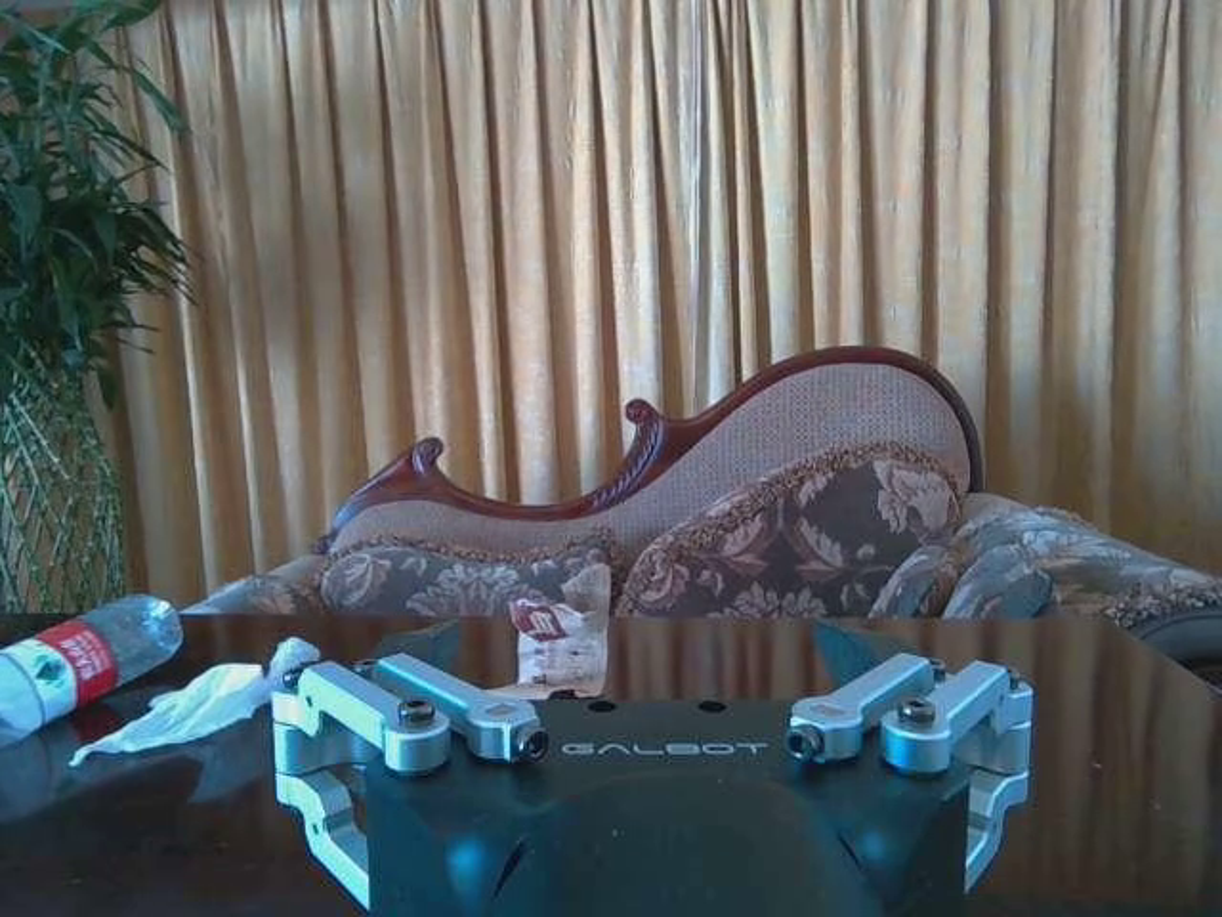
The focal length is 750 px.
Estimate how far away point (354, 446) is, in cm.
257.6
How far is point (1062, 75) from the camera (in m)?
2.16
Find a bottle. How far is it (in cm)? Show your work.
Location: (75, 660)
Endpoints: (65, 622), (98, 698)
Size in the image = √((98 - 65)² + (698 - 622)²) = 83 px
Physical size ≈ 6.2 cm
Distance = focal length · physical size / size in the image = 750 · 6.2 / 83 = 56.0 cm
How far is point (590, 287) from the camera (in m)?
2.38
